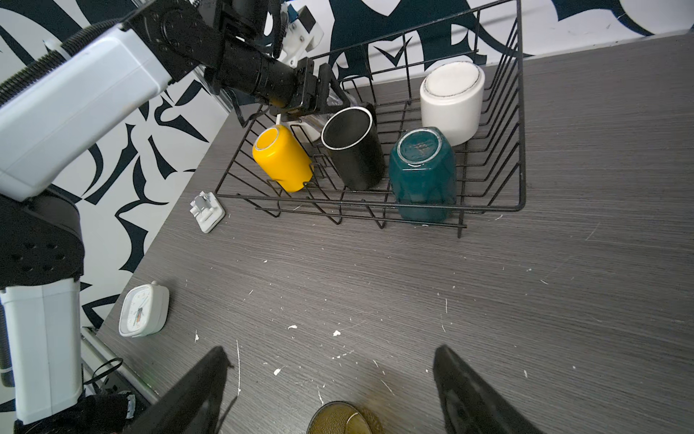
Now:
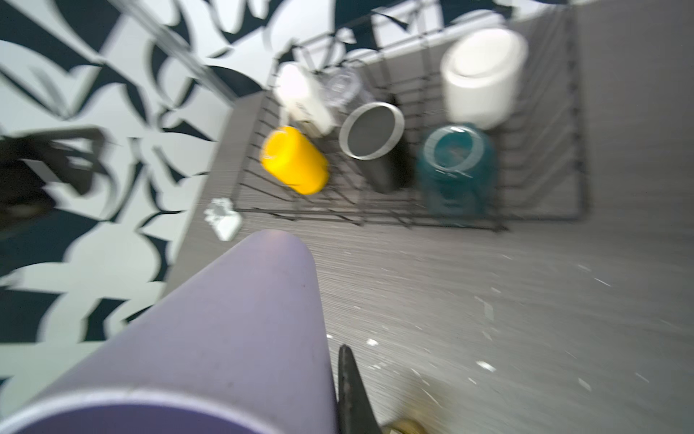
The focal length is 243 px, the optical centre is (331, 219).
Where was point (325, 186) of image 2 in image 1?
[309, 187]
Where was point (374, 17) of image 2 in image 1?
[368, 50]
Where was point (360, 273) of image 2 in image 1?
[332, 267]
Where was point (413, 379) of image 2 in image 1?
[372, 369]
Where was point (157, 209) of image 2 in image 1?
[141, 197]
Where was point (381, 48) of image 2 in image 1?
[370, 74]
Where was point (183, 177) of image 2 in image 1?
[172, 171]
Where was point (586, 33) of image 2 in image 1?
[539, 80]
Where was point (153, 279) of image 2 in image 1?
[124, 267]
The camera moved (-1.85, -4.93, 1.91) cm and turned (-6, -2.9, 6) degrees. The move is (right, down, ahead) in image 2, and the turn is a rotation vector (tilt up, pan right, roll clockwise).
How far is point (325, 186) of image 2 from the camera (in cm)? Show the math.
Match in image 1: (309, 187)
Lens distortion: small
With the camera's turn undone = (309, 187) rotated by (6, 2.9, -6) degrees = (316, 163)
Disparity in y = 163 - 186 = -23 px
Pixels from centre = 163 - 219 = -56 px
Depth = (focal length * move down - pixels from centre * move ahead) / disparity = (243 * (-4.93) - (-56) * 1.91) / (-23) = (-1197.99 - (-106.96)) / (-23) = -1091.03 / (-23) = 47.4 cm
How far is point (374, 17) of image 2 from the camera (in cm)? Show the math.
Match in image 1: (368, 50)
Lens distortion: small, but non-square pixels can throw off triangulation
Estimated depth ≈ 49.3 cm
